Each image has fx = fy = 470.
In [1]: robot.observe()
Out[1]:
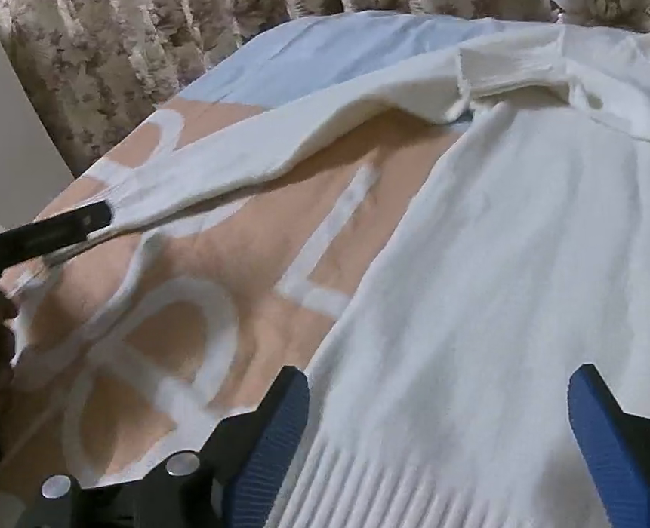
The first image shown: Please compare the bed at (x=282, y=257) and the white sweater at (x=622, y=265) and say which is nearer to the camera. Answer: The nearer one is the white sweater.
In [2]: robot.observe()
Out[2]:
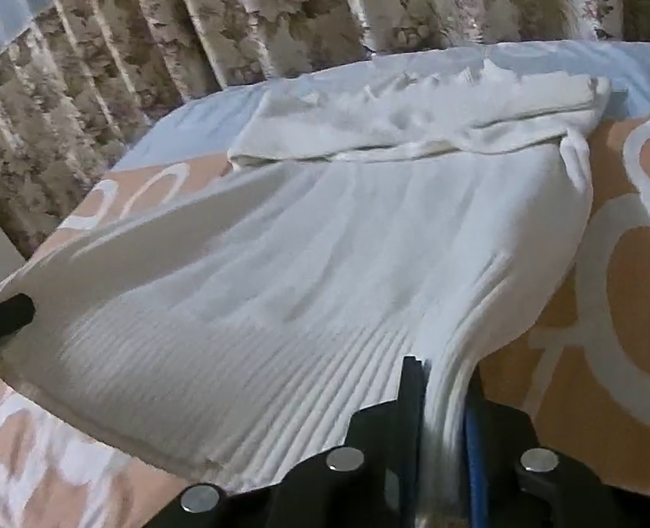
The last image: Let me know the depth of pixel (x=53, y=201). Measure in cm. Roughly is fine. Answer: The depth is 165 cm.
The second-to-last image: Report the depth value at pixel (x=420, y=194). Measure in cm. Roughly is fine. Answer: 27 cm or so.
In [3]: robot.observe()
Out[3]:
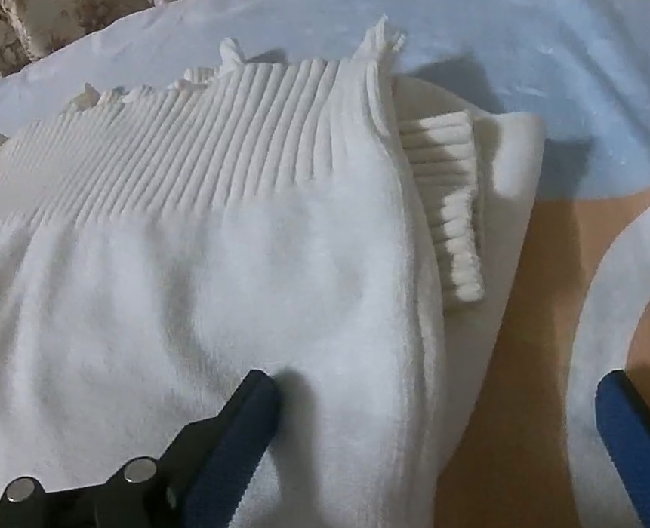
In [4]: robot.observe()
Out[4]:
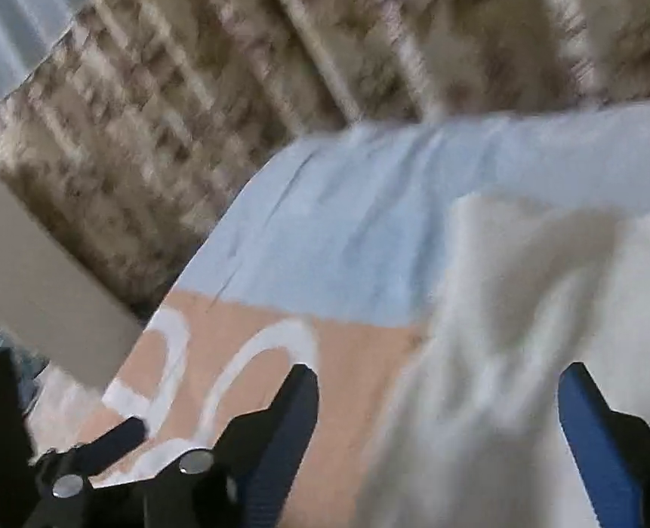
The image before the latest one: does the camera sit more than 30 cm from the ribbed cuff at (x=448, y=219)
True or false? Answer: false
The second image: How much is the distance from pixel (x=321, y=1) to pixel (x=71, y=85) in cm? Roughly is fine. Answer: It's about 89 cm.
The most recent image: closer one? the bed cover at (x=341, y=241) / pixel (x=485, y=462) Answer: That would be pixel (x=485, y=462).
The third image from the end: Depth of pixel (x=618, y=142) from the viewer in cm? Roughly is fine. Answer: Its depth is about 34 cm.
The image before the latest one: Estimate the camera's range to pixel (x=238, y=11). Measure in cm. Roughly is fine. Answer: Pixel (x=238, y=11) sits about 28 cm away.
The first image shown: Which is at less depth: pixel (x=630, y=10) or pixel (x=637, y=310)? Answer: That's pixel (x=637, y=310).
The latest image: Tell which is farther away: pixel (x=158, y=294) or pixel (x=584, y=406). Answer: Looks like pixel (x=158, y=294).
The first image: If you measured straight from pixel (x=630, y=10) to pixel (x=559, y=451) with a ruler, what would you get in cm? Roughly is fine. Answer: Roughly 69 cm.
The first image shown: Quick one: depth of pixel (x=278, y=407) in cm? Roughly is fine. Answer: 10 cm.
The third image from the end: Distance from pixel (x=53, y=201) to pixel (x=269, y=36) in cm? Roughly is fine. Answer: Close to 128 cm.
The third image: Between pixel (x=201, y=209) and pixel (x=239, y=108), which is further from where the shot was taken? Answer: The more distant is pixel (x=239, y=108).
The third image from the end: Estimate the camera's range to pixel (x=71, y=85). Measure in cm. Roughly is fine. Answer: Estimated at 124 cm.
